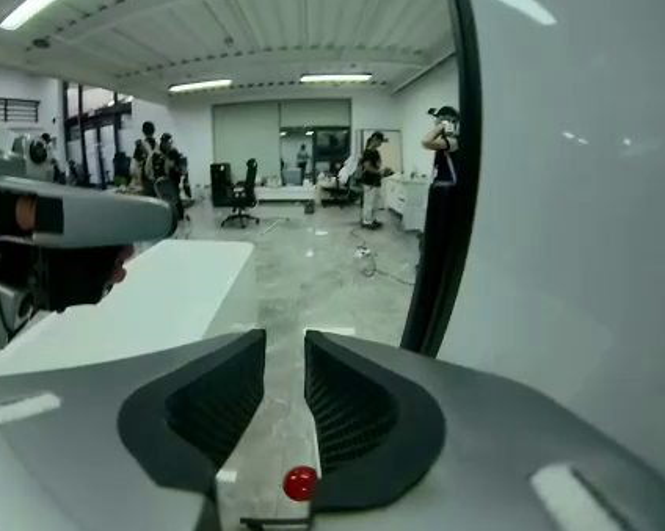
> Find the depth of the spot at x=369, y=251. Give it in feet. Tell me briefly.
The camera is 10.2 feet from the spot at x=369, y=251.
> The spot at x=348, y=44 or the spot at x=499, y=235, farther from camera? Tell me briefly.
The farther one is the spot at x=348, y=44.
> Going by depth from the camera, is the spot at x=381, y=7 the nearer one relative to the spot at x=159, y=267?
no
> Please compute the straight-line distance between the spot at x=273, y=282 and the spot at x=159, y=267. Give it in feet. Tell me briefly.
Looks like 3.9 feet.
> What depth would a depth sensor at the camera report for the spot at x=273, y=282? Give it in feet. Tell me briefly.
Roughly 7.6 feet.
